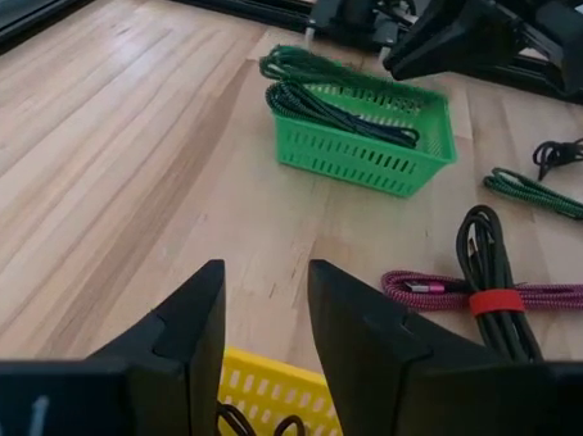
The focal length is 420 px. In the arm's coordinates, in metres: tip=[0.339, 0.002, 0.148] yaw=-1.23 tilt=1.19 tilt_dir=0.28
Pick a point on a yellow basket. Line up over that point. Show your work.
Yellow basket: pixel (270, 389)
Going straight down, the gripper lands: below the picture
Error right in the picture: about 0.023 m
Error up in the picture: about 0.020 m
Picture right, in the arm's axes = (cos(yaw), sin(yaw)) = (cos(-1.23), sin(-1.23)) = (0.334, -0.942)
Picture up, in the arm's axes = (-sin(yaw), cos(yaw)) = (0.942, 0.334)
Move = error right * picture right + error up * picture up = 0.023 * (0.334, -0.942) + 0.020 * (0.942, 0.334) = (0.027, -0.015) m
New position = tip + move = (0.339, 0.002) + (0.027, -0.015) = (0.366, -0.013) m
Distance to move = sqrt(0.027^2 + (-0.015)^2) = 0.031 m
Lined up already (within 0.02 m)? 0.031 >= 0.02, so no
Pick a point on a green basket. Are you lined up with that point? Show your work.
Green basket: pixel (352, 158)
Going straight down, the gripper lands: below the picture
Error right in the picture: about 0.106 m
Error up in the picture: about 0.222 m
Picture right, in the arm's axes = (cos(yaw), sin(yaw)) = (cos(-1.23), sin(-1.23)) = (0.334, -0.942)
Picture up, in the arm's axes = (-sin(yaw), cos(yaw)) = (0.942, 0.334)
Move = error right * picture right + error up * picture up = 0.106 * (0.334, -0.942) + 0.222 * (0.942, 0.334) = (0.245, -0.026) m
New position = tip + move = (0.339, 0.002) + (0.245, -0.026) = (0.584, -0.024) m
Distance to move = sqrt(0.245^2 + (-0.026)^2) = 0.246 m
Lined up (within 0.02 m)? 0.246 >= 0.02, so no
